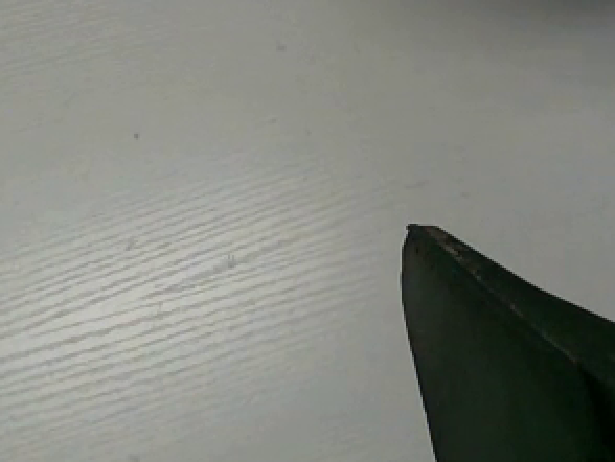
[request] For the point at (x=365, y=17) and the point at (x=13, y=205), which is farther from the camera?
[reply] The point at (x=365, y=17).
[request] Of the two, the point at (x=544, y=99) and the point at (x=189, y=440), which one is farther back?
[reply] The point at (x=544, y=99).
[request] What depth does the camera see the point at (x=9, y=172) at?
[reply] Approximately 0.387 metres.
